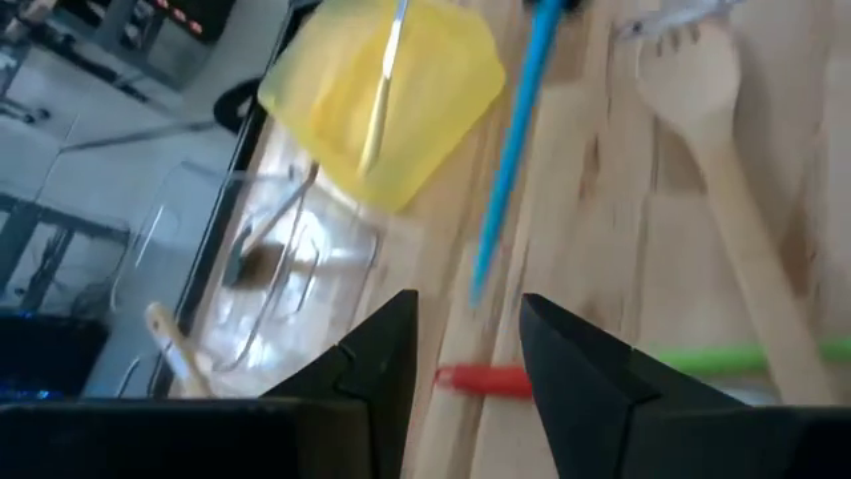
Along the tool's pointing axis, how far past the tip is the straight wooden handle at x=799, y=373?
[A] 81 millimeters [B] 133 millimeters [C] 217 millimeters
[A] 81 millimeters
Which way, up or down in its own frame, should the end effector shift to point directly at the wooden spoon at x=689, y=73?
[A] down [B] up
[B] up
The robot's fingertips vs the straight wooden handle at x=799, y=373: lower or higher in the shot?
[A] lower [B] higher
[B] higher
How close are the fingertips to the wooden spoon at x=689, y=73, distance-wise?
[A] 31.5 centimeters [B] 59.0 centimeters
[A] 31.5 centimeters
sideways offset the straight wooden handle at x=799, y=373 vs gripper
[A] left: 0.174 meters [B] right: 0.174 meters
[B] right: 0.174 meters
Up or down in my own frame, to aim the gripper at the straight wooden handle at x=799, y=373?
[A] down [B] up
[A] down
